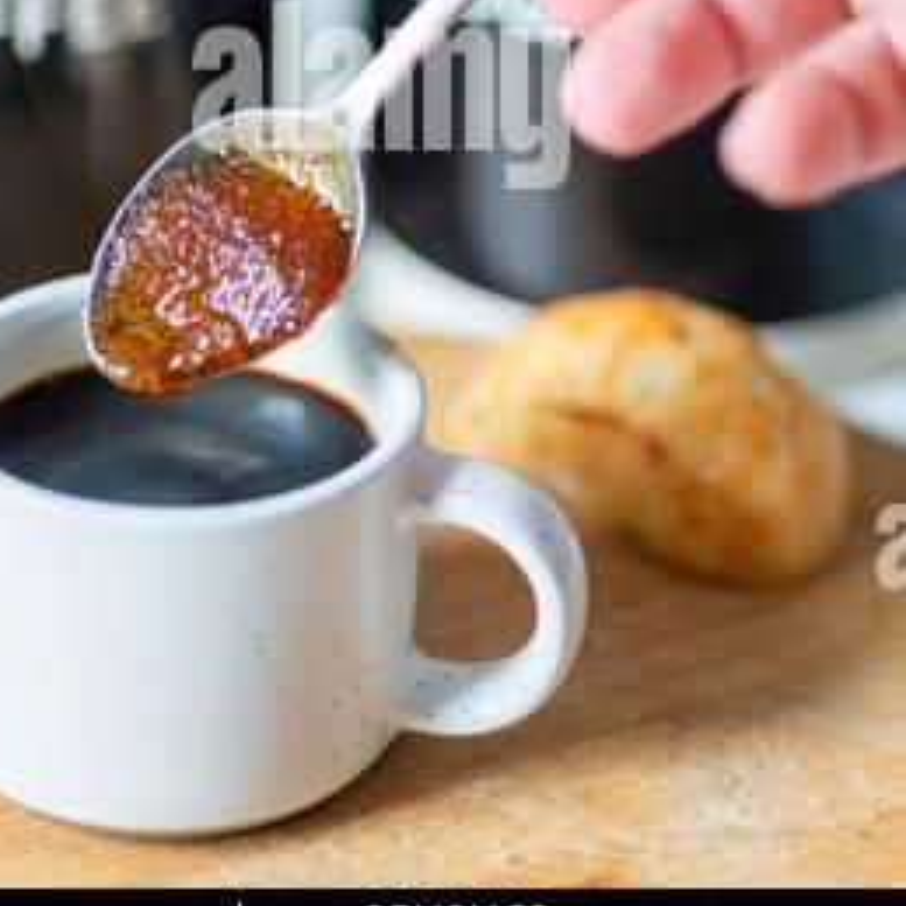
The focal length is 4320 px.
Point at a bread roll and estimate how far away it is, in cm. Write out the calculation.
Position in the image: (666, 432)
Edge pixels: (494, 355), (848, 515)
Apparent span = √((848 - 494)² + (515 - 355)²) = 388 px
Real span ≈ 6.5 cm
Depth = focal length · real span / apparent span = 4320 · 6.5 / 388 = 72.4 cm
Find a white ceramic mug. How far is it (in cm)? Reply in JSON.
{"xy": [204, 603], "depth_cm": 62.6}
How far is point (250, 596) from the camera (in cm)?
62.8
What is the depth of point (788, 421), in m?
0.724
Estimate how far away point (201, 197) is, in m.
0.673
